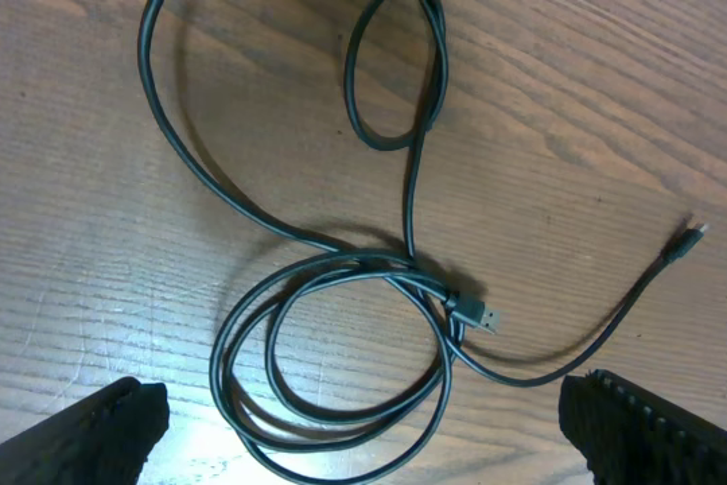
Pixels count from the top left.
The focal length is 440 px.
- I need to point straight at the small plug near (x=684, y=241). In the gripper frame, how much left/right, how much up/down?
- right by 21.4 cm and down by 5.3 cm
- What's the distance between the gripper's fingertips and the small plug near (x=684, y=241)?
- 29.0 cm
